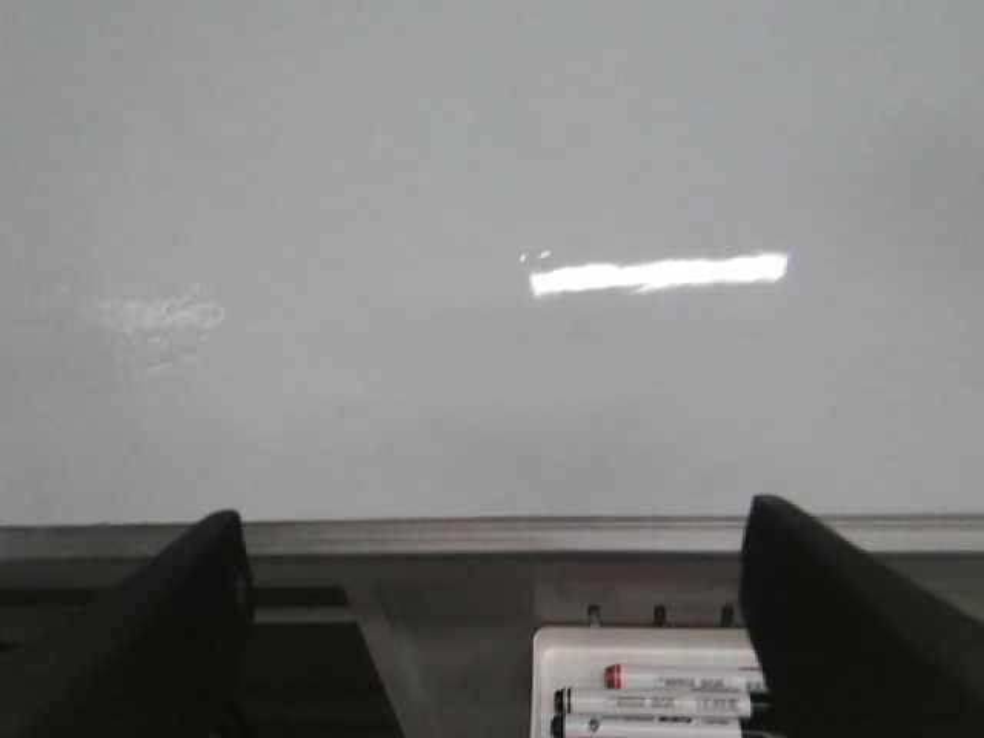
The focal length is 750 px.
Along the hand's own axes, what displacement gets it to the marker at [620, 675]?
right 3.0 in / down 10.6 in / forward 10.2 in

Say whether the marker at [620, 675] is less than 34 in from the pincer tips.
yep

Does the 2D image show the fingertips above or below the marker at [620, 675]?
above

